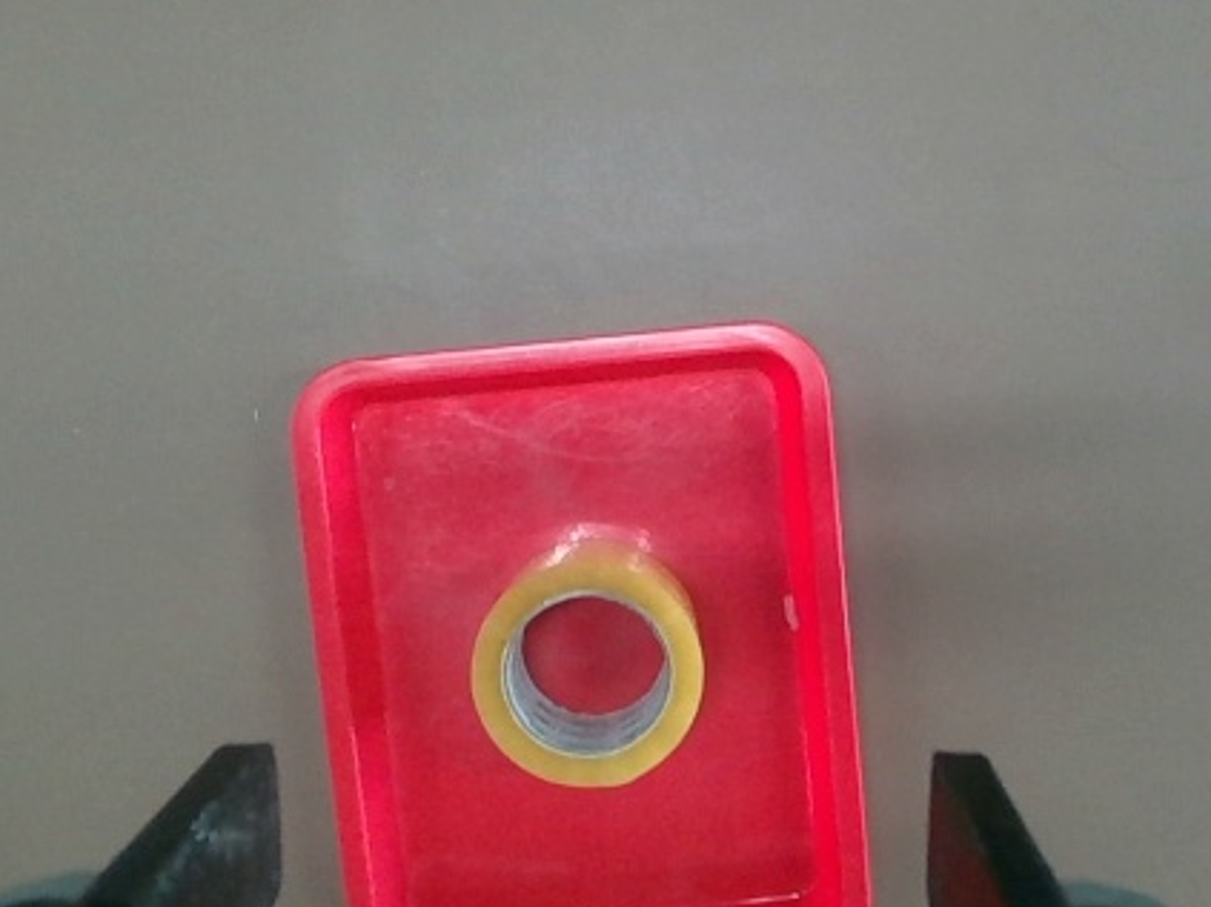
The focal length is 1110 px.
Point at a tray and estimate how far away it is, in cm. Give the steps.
Location: (596, 902)
Endpoints: (323, 692), (847, 639)
Size in the image = sqrt((847 - 323)^2 + (692 - 639)^2) = 527 px
True size ≈ 26.6 cm
Distance = focal length * true size / size in the image = 1110 * 26.6 / 527 = 56.0 cm
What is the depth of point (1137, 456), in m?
0.58
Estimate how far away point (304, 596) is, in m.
0.58
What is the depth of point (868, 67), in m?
0.57
